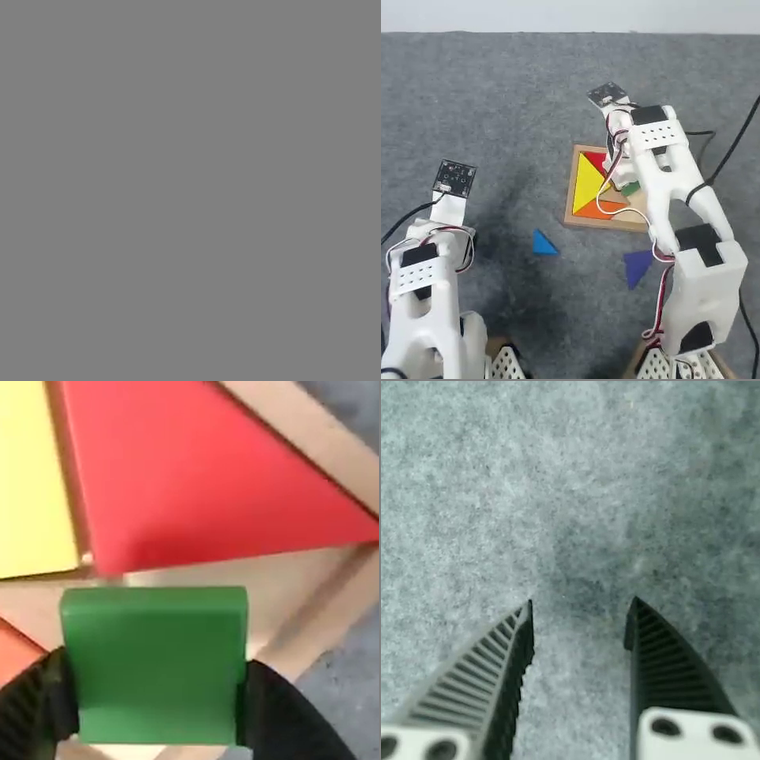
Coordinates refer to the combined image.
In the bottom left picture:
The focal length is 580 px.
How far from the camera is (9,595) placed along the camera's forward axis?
0.463ft

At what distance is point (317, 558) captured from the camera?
0.15 metres

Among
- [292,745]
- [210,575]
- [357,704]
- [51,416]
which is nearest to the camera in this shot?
[292,745]

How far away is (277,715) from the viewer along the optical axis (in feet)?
0.36

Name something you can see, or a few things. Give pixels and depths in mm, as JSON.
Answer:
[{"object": "green square", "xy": [155, 660], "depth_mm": 121}, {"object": "red triangle", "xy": [182, 442], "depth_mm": 129}]

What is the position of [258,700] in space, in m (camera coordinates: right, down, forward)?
(0.013, 0.026, 0.116)

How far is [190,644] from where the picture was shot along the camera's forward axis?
0.12 meters

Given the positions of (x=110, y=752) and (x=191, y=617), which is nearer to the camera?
(x=191, y=617)

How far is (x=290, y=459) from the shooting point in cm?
13.3

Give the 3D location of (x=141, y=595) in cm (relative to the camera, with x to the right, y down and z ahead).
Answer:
(-1.0, 0.5, 11.9)

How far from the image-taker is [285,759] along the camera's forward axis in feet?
0.32

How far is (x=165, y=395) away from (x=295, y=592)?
0.06 m

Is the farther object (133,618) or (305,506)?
(305,506)

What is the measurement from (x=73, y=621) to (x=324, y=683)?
83 mm

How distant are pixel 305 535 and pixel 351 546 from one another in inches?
0.68

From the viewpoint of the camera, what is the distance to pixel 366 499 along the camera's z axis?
0.456 feet

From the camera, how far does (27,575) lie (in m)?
0.14

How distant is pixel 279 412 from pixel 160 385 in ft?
0.09
